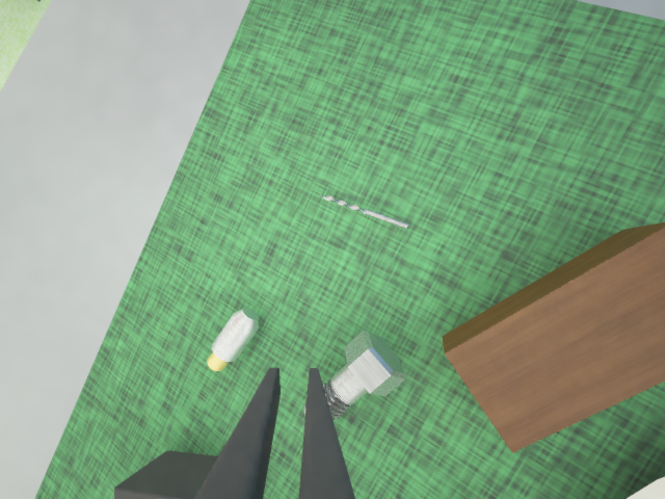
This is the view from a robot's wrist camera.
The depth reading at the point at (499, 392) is 149 mm.
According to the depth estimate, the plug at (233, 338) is 215 mm from the camera.
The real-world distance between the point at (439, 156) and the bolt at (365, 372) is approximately 136 mm.
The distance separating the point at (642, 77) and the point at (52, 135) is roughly 449 mm.
